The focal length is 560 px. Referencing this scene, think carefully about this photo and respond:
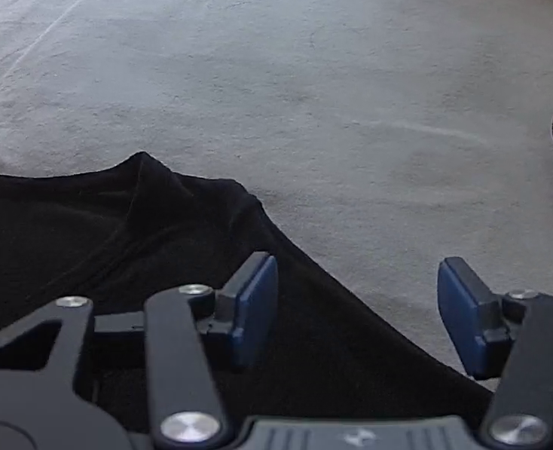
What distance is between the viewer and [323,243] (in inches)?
10.49

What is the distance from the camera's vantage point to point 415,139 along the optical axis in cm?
30.8

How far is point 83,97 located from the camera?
36.5cm

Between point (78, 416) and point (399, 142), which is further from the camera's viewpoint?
point (399, 142)

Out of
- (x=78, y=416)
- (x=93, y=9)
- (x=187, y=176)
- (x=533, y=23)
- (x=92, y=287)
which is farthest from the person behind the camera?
(x=93, y=9)

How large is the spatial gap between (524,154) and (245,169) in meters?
0.156

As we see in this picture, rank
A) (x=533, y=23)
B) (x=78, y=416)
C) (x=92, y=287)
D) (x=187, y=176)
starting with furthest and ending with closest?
(x=533, y=23)
(x=187, y=176)
(x=92, y=287)
(x=78, y=416)

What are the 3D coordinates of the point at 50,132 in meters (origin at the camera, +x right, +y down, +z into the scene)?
(-0.149, -0.055, 0.342)

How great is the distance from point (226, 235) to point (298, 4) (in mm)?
246

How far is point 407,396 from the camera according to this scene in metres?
0.204

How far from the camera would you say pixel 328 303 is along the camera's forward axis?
0.232 meters

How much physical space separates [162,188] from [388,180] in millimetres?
117

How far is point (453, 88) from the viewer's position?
33.5 centimetres

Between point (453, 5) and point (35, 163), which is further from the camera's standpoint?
point (453, 5)

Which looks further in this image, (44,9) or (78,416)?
(44,9)

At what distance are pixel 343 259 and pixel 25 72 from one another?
0.296 meters

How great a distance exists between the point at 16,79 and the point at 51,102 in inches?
2.23

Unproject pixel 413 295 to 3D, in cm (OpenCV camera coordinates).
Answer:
(5.9, 3.2, 24.1)

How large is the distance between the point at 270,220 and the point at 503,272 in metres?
0.111

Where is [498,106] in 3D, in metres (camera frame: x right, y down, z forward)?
(0.136, -0.071, 0.320)

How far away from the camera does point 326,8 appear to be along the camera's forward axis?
419mm

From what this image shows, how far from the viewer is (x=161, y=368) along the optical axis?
0.078 metres

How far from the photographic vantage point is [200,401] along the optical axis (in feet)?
0.229
